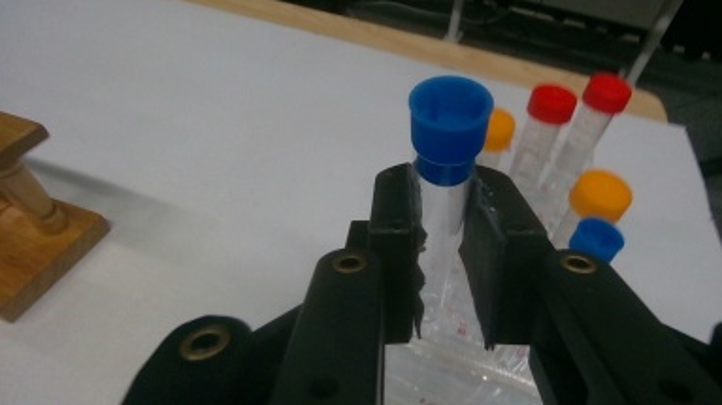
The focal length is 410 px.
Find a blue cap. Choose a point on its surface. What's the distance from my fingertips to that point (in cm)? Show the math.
Where the fingertips would meet: pixel (431, 202), depth ≈ 11.2 cm
Blue cap: pixel (449, 130), depth ≈ 6.7 cm
Ahead = object depth − fingertip depth = 6.7 − 11.2 = -4.5 cm
Right of the fingertips ≈ -0.1 cm
Down from the fingertips ≈ -1.4 cm
Straight-line distance = √(ahead² + right² + down²) = √((-4.5)² + (-0.1)² + (-1.4)²) = 4.7 cm
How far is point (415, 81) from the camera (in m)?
0.420
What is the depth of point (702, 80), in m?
1.811
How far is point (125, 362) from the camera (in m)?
0.207
